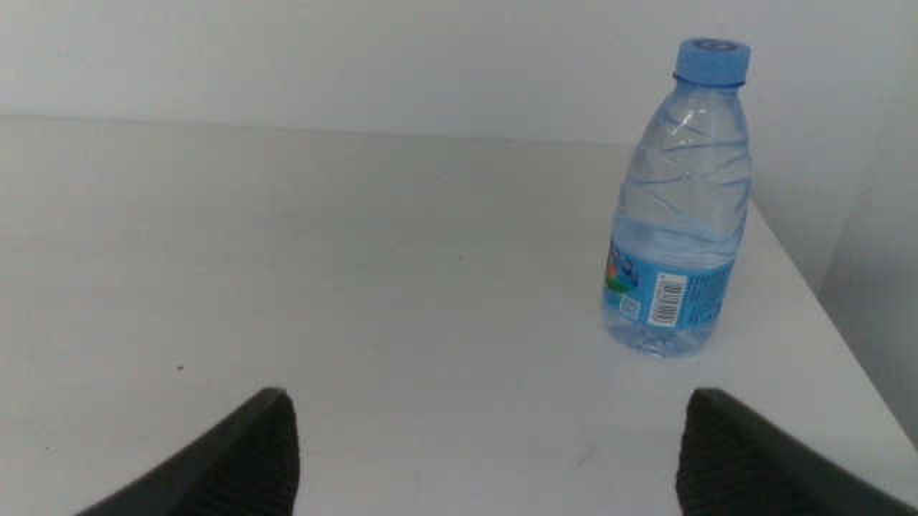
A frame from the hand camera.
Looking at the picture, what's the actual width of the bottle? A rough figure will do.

61 mm.

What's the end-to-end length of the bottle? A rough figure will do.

164 mm.

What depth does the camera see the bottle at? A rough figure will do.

318 mm.

